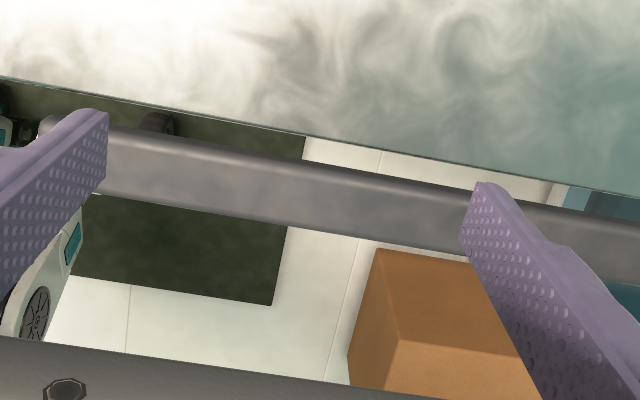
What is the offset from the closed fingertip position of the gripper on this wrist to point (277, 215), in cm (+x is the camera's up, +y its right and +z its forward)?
(-2.1, -2.8, 30.3)

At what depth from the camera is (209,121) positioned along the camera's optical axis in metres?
1.444

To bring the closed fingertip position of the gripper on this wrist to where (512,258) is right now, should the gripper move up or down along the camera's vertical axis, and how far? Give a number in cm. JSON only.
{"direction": "down", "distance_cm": 2.5}

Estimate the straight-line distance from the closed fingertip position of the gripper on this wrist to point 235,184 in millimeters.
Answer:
297

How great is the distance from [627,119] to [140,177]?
16.54 inches

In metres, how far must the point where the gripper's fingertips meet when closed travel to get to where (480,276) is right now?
0.072

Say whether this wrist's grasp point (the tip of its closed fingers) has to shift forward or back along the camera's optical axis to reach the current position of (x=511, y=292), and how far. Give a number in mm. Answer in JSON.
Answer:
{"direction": "back", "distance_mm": 40}

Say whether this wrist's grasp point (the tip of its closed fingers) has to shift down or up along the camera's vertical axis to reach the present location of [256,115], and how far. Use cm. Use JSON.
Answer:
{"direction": "up", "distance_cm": 6.4}

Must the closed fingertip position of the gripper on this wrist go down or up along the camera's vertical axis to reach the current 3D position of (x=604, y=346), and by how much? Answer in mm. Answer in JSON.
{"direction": "down", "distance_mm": 39}

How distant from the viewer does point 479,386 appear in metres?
1.285

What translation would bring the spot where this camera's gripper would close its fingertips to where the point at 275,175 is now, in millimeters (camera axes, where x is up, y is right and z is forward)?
(13, -28, 288)

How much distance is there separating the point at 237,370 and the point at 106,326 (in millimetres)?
1764

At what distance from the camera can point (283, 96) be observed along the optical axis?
48.9cm

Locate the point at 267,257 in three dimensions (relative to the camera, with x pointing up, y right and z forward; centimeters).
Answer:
(-15.7, -14.4, 160.2)

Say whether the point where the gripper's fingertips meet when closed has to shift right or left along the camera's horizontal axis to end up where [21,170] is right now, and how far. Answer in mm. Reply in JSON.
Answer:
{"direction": "left", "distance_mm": 63}

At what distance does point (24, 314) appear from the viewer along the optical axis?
29.69 inches

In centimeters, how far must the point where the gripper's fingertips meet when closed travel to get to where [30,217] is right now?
9.1

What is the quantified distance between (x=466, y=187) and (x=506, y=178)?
10.7 centimetres

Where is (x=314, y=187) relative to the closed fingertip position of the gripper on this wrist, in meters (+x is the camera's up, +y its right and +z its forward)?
(0.003, 0.005, 0.293)

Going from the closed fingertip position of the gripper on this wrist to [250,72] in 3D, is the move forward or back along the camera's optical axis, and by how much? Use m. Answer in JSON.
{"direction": "forward", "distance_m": 0.272}
